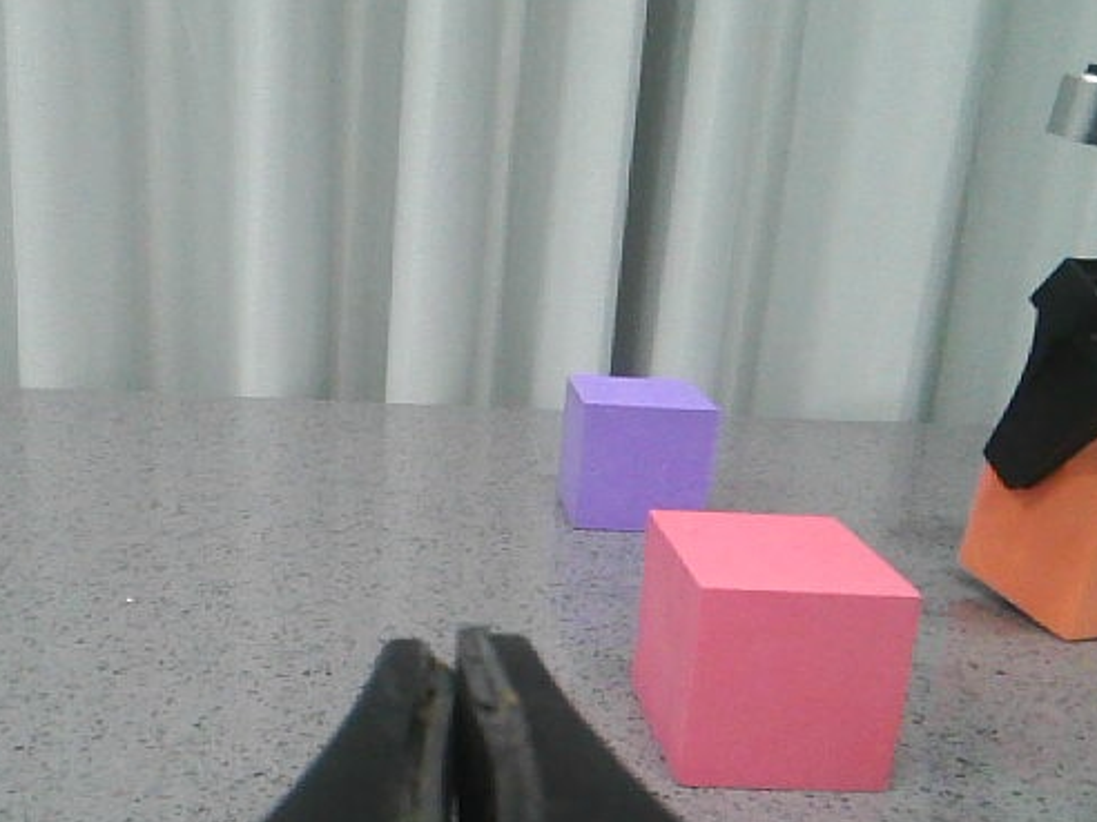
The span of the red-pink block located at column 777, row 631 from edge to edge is 3 inches.
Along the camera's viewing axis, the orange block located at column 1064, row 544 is 16 inches out.
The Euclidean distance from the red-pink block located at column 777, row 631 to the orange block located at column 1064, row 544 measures 7 inches.
